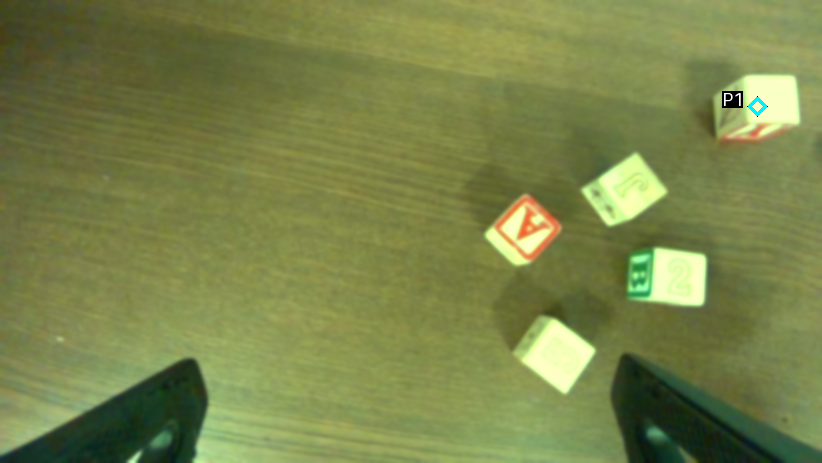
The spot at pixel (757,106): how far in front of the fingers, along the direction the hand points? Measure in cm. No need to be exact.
roughly 19 cm

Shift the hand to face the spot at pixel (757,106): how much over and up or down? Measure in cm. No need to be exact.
right: 21 cm and up: 3 cm

